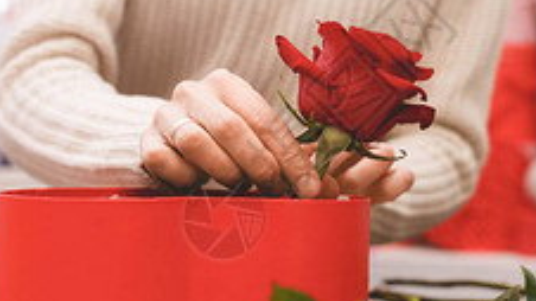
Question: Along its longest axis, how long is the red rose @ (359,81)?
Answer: The longest measurement of the red rose @ (359,81) is around 9.1 centimeters.

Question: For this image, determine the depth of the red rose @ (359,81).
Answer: The estimated depth of the red rose @ (359,81) from the camera is 73.7 centimeters.

